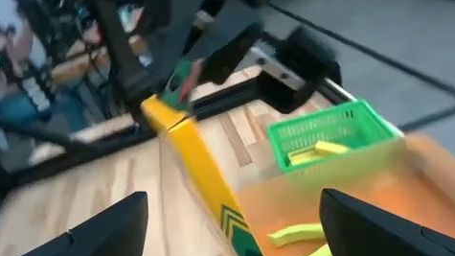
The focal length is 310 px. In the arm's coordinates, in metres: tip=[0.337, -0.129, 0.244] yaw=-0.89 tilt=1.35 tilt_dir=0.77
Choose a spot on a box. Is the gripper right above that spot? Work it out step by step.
Box: pixel (211, 204)
Spot straight below the gripper: below the image
Error right in the image: about -0.014 m
Error up in the image: about 0.016 m
Image right, in the arm's axes = (cos(yaw), sin(yaw)) = (cos(-0.89), sin(-0.89)) = (0.629, -0.777)
Image up, in the arm's axes = (-sin(yaw), cos(yaw)) = (0.777, 0.629)
Move = error right * image right + error up * image up = -0.014 * (0.629, -0.777) + 0.016 * (0.777, 0.629) = (0.004, 0.021) m
New position = tip + move = (0.337, -0.129) + (0.004, 0.021) = (0.341, -0.108) m
Length of the move = sqrt(0.004^2 + 0.021^2) = 0.021 m
Lined up (within 0.02 m)? 0.021 >= 0.02, so no
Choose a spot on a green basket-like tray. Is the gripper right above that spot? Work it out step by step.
Green basket-like tray: pixel (328, 130)
Spot straight below the gripper: below the image
Error right in the image: about 0.101 m
Error up in the image: about 0.350 m
Image right, in the arm's axes = (cos(yaw), sin(yaw)) = (cos(-0.89), sin(-0.89)) = (0.629, -0.777)
Image up, in the arm's axes = (-sin(yaw), cos(yaw)) = (0.777, 0.629)
Move = error right * image right + error up * image up = 0.101 * (0.629, -0.777) + 0.350 * (0.777, 0.629) = (0.335, 0.142) m
New position = tip + move = (0.337, -0.129) + (0.335, 0.142) = (0.672, 0.013) m
Length of the move = sqrt(0.335^2 + 0.142^2) = 0.364 m
Lined up (within 0.02 m)? 0.364 >= 0.02, so no
